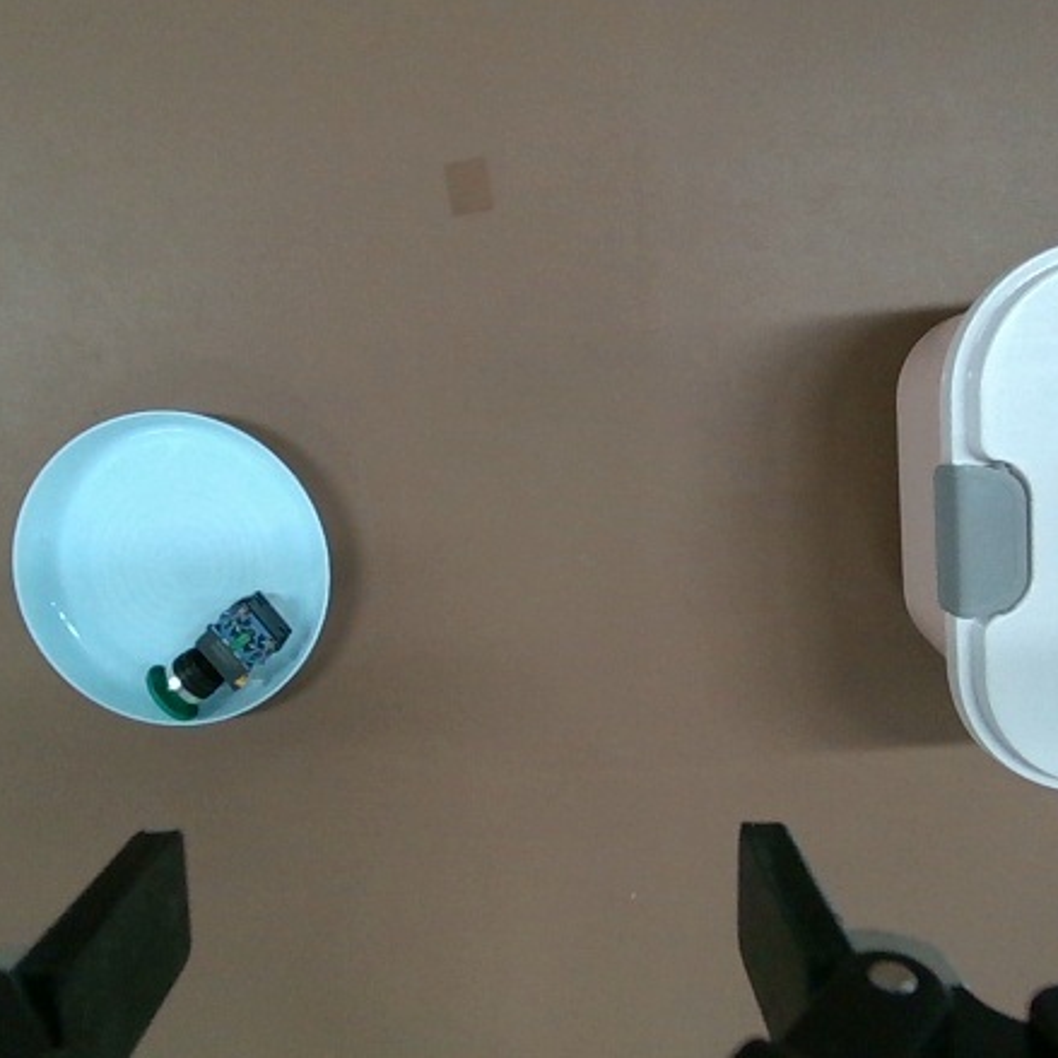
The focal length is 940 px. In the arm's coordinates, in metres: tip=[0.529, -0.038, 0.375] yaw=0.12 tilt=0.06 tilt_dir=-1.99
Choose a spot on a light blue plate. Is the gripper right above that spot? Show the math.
Light blue plate: pixel (165, 516)
Where the gripper would land: (531, 504)
Offset right in the image ≈ -0.217 m
Offset up in the image ≈ -0.005 m
Image right, in the arm's axes = (cos(yaw), sin(yaw)) = (cos(0.12), sin(0.12)) = (0.993, 0.120)
Image up, in the arm's axes = (-sin(yaw), cos(yaw)) = (-0.120, 0.993)
Move = offset right × image right + offset up × image up = -0.217 × (0.993, 0.120) + (-0.005) × (-0.120, 0.993) = (-0.215, -0.031) m
New position = tip + move = (0.529, -0.038) + (-0.215, -0.031) = (0.314, -0.069) m
Distance to move = √((-0.215)² + (-0.031)²) = 0.217 m
Lined up (within 0.02 m)? 0.217 ≥ 0.02, so no
